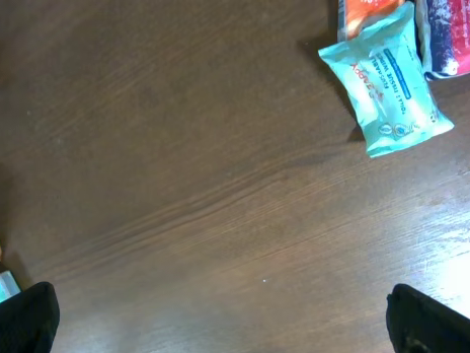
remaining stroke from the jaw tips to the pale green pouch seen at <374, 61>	23.3 cm
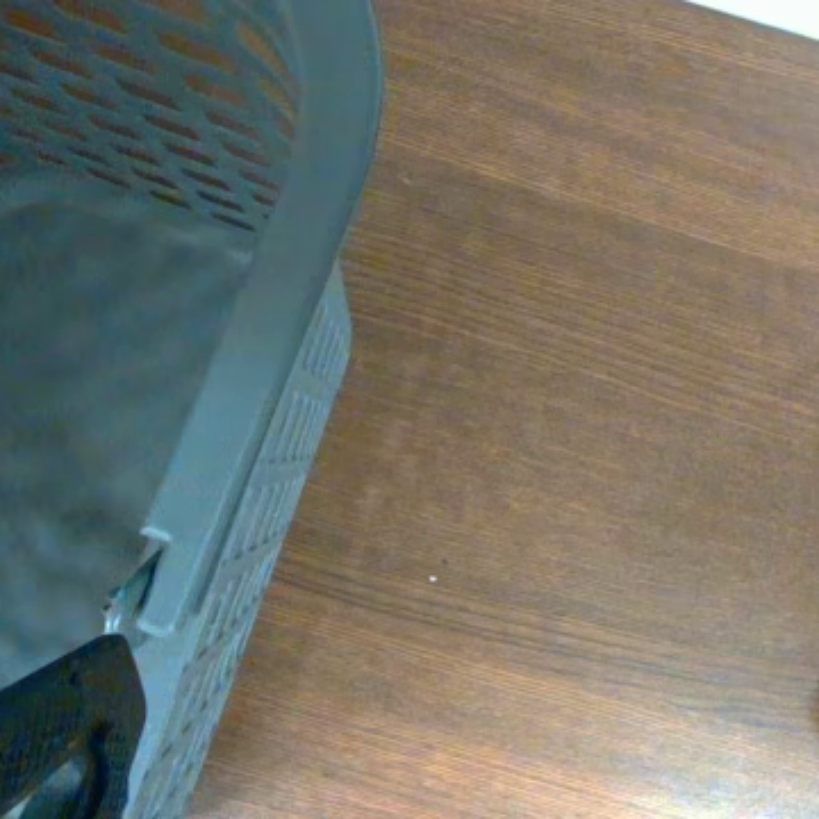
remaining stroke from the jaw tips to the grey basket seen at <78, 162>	34.1 cm
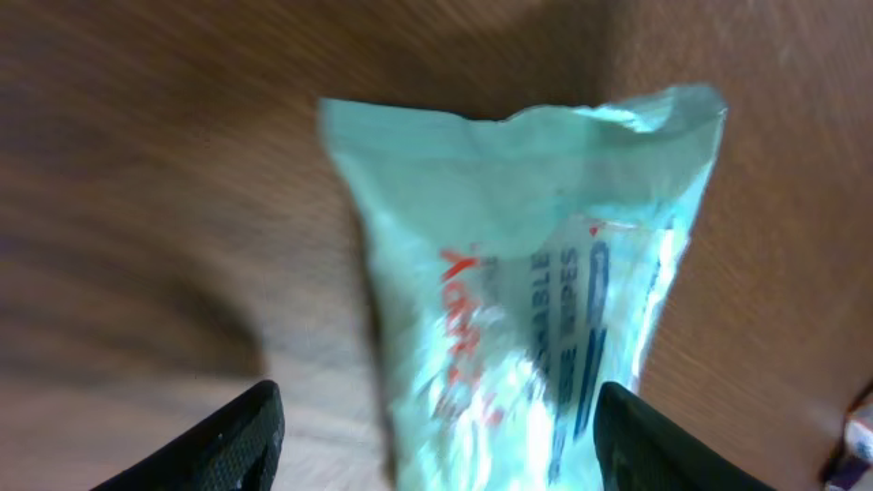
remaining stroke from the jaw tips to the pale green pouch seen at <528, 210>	2.6 cm
